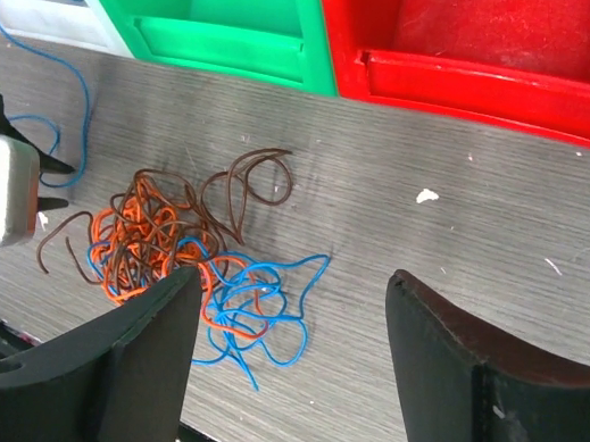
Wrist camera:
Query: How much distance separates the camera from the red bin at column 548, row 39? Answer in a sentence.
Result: It's about 207 millimeters away.
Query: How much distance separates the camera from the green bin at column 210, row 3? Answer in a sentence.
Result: It's about 273 millimeters away.
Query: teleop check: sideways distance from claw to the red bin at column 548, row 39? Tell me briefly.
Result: Should be 109 millimeters to the right.
